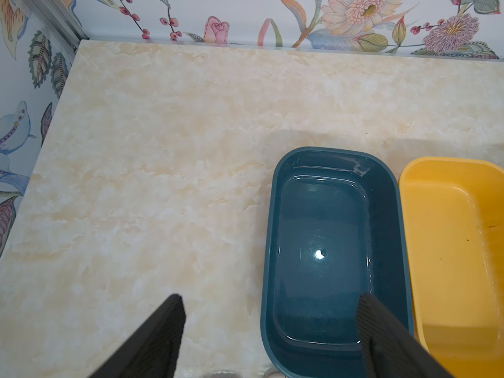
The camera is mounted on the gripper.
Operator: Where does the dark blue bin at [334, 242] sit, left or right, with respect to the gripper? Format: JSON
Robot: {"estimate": "right"}
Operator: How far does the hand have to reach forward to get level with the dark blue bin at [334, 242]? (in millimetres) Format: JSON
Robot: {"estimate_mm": 198}
